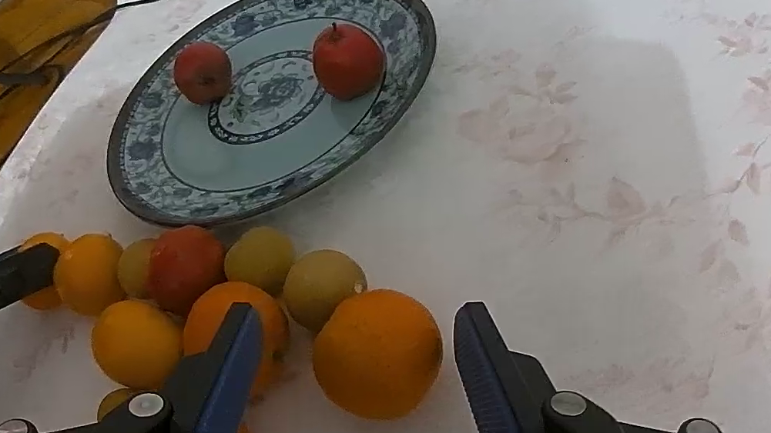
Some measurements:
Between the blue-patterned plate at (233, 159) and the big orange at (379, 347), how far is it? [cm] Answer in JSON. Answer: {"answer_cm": 12.7}
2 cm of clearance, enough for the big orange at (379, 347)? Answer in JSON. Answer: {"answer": false}
